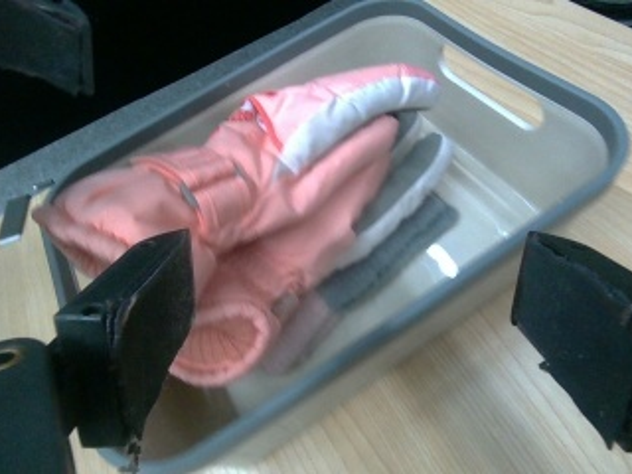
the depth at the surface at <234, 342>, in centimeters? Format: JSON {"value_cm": 17.4}
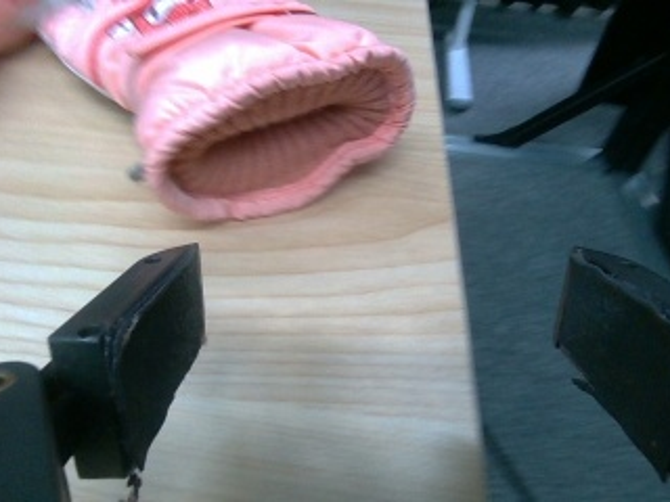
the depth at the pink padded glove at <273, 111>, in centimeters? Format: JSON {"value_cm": 14.0}
